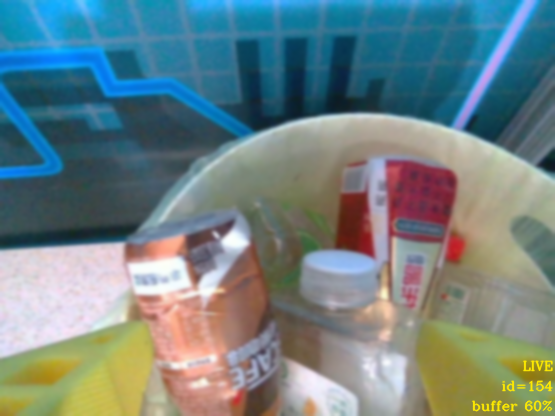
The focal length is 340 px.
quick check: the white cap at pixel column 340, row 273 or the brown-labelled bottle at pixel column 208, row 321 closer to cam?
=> The brown-labelled bottle
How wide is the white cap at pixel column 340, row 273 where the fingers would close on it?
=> Around 0.038 meters
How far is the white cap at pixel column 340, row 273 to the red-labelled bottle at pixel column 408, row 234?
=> Around 0.061 meters
